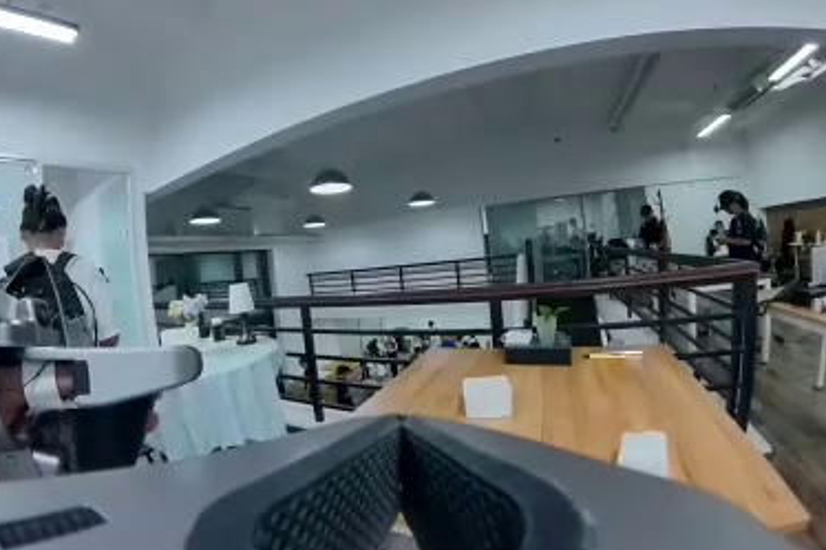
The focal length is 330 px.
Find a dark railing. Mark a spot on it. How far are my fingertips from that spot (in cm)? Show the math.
Where the fingertips would meet: at (388, 415), depth ≈ 10.7 cm
Dark railing: at (469, 270), depth ≈ 710.5 cm
Ahead = object depth − fingertip depth = 710.5 − 10.7 = 699.8 cm
Right of the fingertips ≈ 130.6 cm
Down from the fingertips ≈ 21.5 cm
Straight-line distance = √(ahead² + right² + down²) = √(699.8² + 130.6² + 21.5²) = 712.2 cm
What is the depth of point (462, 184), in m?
6.559
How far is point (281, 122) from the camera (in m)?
2.179
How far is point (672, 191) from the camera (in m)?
4.930
